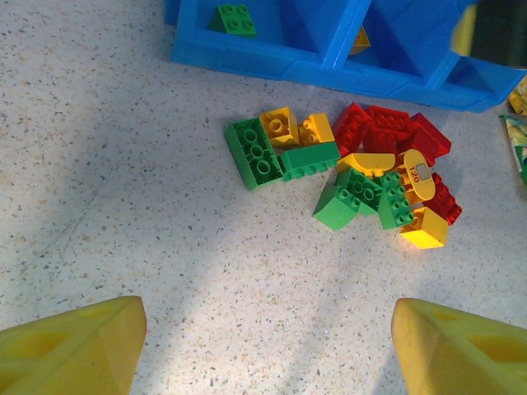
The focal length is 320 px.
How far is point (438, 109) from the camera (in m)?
0.478
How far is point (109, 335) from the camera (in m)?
0.074
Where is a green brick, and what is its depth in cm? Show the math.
Location: (306, 160)
Edges: (306, 146), (313, 174)
Size in the image = √((313 − 306)² + (174 − 146)²) = 29 px
True size ≈ 2.8 cm
Depth = focal length × true size / size in the image = 320 × 2.8 / 29 = 30.9 cm
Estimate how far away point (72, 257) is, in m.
0.232
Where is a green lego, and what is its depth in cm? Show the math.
Location: (255, 158)
Edges: (234, 160), (270, 145)
Size in the image = √((270 − 234)² + (160 − 145)²) = 39 px
True size ≈ 3.7 cm
Depth = focal length × true size / size in the image = 320 × 3.7 / 39 = 30.4 cm
